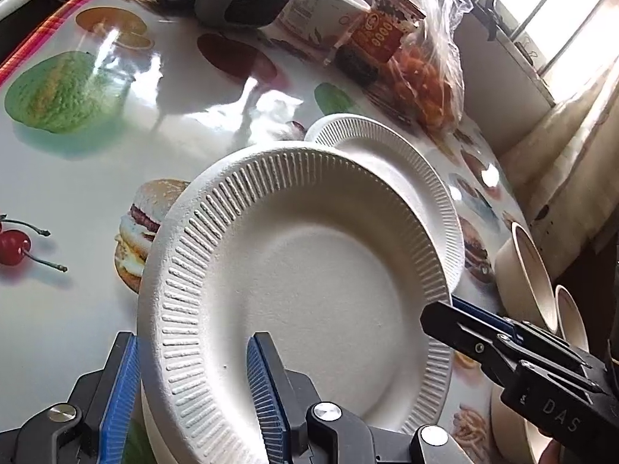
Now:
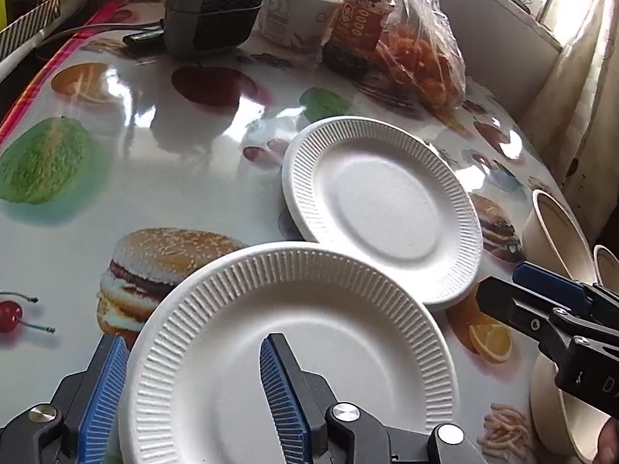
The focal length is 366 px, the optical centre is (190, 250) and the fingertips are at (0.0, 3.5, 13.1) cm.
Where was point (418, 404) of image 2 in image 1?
[400, 405]
